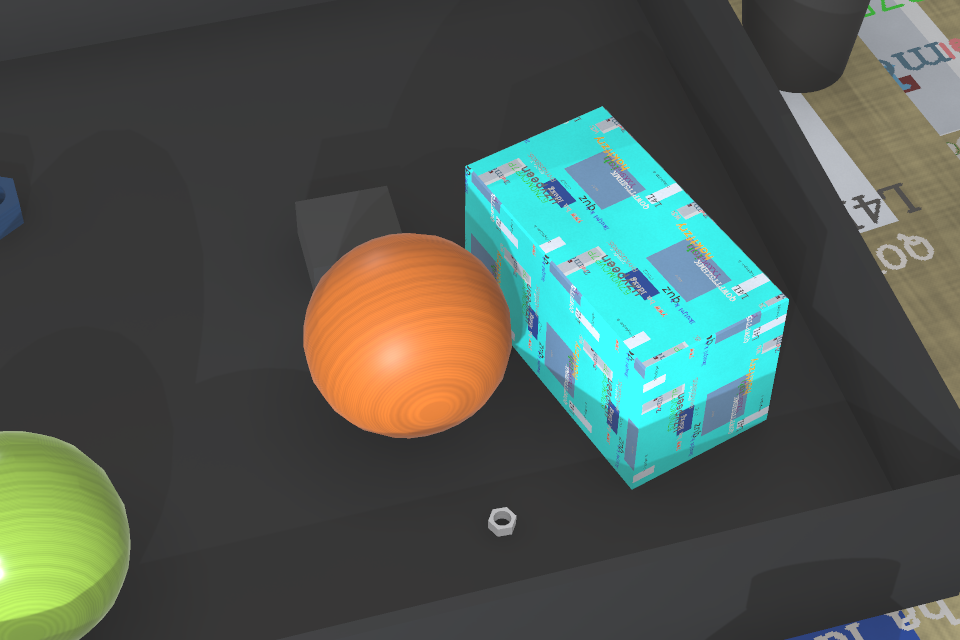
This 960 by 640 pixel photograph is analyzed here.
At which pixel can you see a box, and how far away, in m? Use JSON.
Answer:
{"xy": [625, 294], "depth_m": 0.762}

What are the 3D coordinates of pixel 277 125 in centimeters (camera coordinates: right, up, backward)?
(-9.3, 8.9, -92.7)

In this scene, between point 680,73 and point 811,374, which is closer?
point 811,374

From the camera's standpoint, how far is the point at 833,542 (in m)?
0.71

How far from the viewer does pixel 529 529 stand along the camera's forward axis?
0.78 meters

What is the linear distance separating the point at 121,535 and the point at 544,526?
0.17 metres

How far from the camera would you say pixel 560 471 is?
2.627 feet

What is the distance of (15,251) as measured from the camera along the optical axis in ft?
2.87

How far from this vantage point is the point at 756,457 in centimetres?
80.6

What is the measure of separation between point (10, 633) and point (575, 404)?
9.45 inches

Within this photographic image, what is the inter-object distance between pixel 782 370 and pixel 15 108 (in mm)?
371

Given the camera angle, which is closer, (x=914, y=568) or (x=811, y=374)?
(x=914, y=568)

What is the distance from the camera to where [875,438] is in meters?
0.80

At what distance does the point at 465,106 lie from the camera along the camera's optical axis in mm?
937

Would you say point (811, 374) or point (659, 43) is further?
point (659, 43)

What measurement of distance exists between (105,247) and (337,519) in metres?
0.18

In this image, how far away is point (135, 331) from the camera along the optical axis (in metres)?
0.85

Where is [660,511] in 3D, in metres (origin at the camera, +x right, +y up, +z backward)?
(0.070, -0.074, -0.789)
